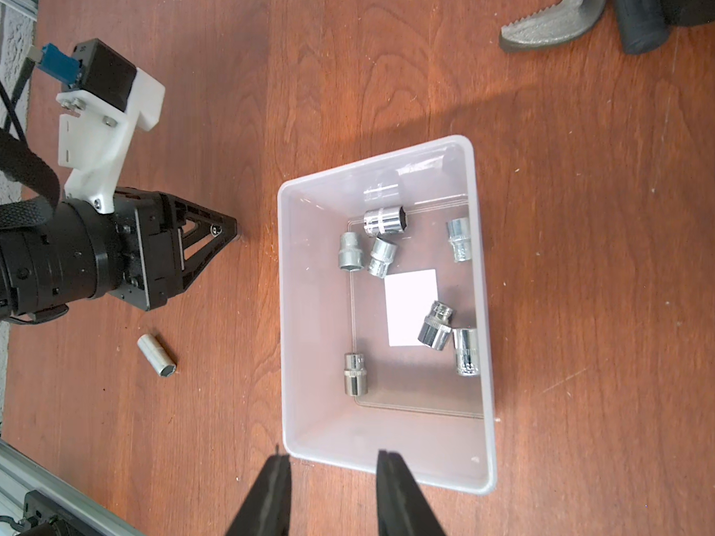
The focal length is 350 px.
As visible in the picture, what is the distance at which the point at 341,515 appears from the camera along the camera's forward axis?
9.82 inches

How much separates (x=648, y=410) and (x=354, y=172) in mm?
186

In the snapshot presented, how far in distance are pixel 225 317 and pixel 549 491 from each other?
0.869 feet

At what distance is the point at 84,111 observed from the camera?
20.5cm

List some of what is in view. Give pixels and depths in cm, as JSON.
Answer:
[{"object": "translucent storage box", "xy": [289, 320], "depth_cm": 20.2}]

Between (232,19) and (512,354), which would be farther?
(232,19)

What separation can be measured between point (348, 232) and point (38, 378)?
524 millimetres

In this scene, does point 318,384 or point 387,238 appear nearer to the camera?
point 318,384

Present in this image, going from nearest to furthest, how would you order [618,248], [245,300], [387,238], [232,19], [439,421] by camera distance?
[618,248]
[439,421]
[387,238]
[245,300]
[232,19]

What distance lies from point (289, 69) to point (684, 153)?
0.27 metres

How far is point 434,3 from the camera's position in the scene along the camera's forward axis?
0.820ft

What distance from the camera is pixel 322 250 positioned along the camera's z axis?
23.6cm

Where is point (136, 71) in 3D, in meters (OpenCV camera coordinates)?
(-0.140, -0.115, 0.216)

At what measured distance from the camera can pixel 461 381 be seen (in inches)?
8.73

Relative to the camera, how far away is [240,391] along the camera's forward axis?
0.30 meters

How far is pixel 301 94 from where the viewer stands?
0.29 metres

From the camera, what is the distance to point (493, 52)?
0.23 metres

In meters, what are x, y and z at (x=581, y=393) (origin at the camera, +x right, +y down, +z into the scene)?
(0.119, 0.063, 0.197)
